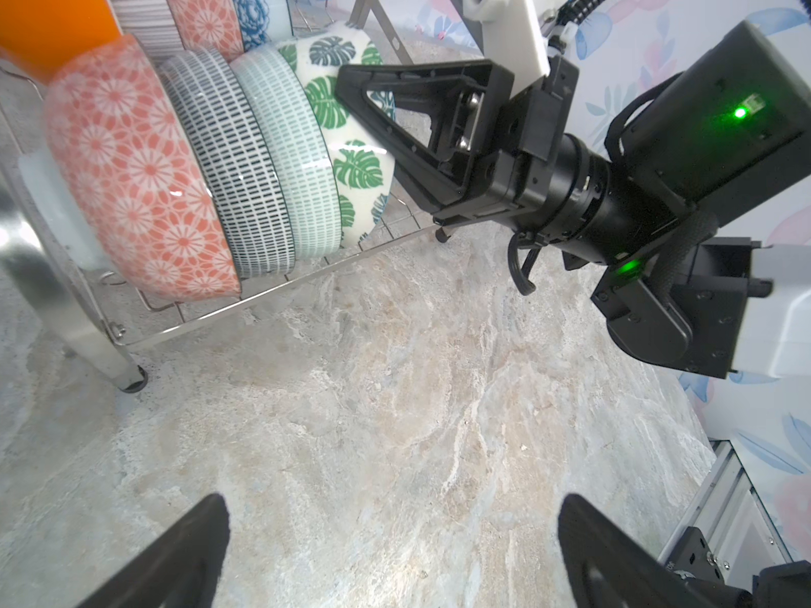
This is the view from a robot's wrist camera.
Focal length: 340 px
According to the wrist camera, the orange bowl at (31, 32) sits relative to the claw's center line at 4.9 inches up.
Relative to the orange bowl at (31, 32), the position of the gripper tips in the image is lower.
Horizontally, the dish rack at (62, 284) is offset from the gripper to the left.
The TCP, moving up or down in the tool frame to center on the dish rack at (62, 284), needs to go 1.7 inches up.
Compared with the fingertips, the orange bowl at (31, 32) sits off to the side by 6.4 inches left.
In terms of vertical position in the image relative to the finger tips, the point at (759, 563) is further down.
